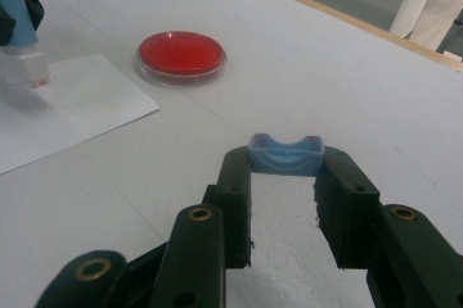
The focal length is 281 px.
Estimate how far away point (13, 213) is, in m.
0.144
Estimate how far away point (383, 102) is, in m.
0.272
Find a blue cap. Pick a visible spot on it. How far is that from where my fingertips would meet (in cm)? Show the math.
Where the fingertips would meet: at (281, 169), depth: about 11.2 cm
Blue cap: at (286, 155), depth: about 9.7 cm
Forward = object depth - fingertip depth = 9.7 - 11.2 = -1.5 cm
Right of the fingertips: about 0.0 cm
Down from the fingertips: about -0.6 cm
Straight-line distance = sqrt(forward^2 + right^2 + down^2) = sqrt((-1.5)^2 + 0.0^2 + (-0.6)^2) = 1.6 cm
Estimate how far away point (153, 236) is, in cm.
14.6
